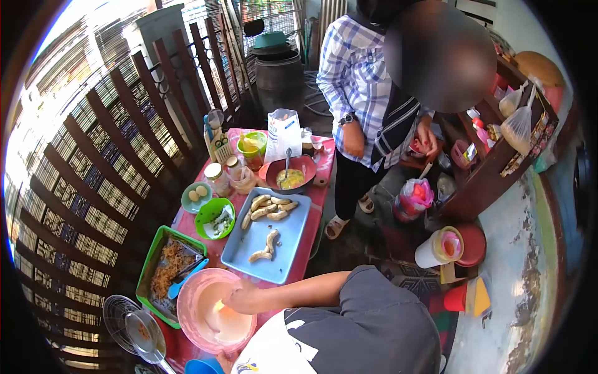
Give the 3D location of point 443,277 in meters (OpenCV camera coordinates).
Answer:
(1.114, 0.669, 1.020)

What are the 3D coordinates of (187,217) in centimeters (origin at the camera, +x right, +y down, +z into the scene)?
(-46.2, 11.6, 70.3)

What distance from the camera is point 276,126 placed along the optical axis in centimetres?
65.3

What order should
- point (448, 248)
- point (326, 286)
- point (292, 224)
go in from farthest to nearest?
point (448, 248), point (292, 224), point (326, 286)

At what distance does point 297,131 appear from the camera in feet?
2.36

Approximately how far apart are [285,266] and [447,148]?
5.223 ft

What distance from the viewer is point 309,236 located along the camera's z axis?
2.026ft

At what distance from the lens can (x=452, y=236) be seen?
92.1cm

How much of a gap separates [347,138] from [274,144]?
277 mm

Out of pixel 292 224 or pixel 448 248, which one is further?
pixel 448 248

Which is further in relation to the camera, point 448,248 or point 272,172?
point 448,248

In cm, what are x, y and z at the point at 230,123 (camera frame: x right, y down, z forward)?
(-62.7, -62.0, 166.4)

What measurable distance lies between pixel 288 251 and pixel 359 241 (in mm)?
862

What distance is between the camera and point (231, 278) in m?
0.46

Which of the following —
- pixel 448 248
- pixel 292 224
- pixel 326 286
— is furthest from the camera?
pixel 448 248

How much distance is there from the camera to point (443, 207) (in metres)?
1.05

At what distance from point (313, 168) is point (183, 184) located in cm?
108.5

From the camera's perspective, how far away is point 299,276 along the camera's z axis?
555mm

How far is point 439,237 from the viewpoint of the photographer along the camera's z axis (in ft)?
3.12

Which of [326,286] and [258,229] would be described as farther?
[258,229]

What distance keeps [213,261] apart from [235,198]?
0.28 m

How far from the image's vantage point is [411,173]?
1547 millimetres

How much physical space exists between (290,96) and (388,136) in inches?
64.32
